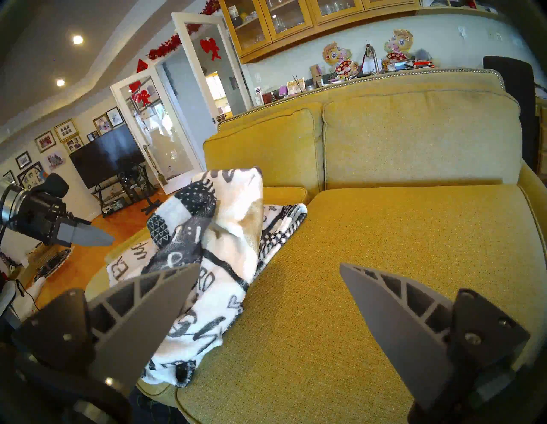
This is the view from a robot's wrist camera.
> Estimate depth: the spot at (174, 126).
11.0 feet.
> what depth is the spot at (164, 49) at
8.3 feet.
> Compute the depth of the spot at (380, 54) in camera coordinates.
5.4 feet.
